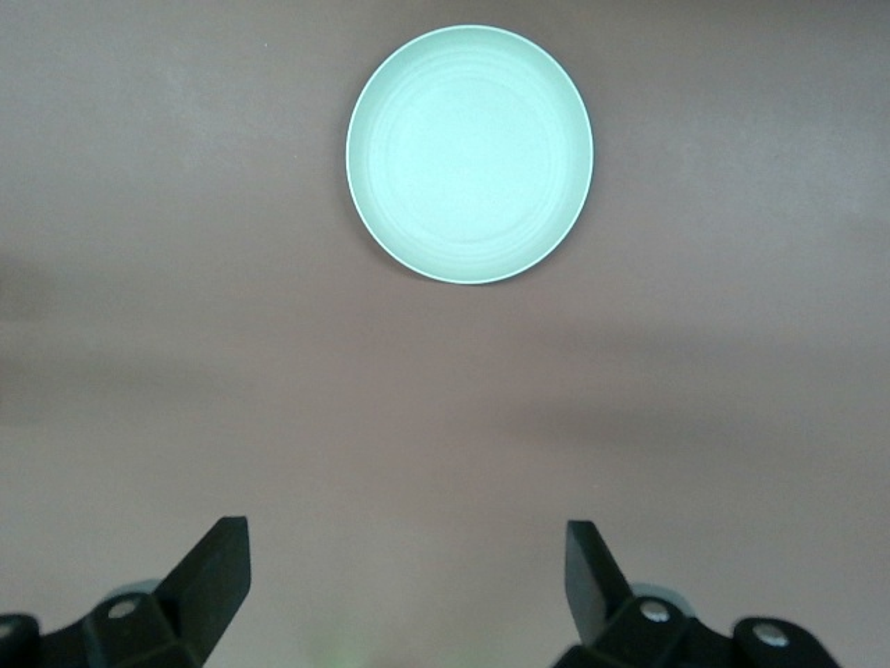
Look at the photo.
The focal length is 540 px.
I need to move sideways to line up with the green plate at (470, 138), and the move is 3.5cm right.
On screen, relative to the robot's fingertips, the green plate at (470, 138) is higher.
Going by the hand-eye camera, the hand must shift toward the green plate up.
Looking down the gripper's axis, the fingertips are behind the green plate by 36.4cm.
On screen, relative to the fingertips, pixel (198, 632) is lower.
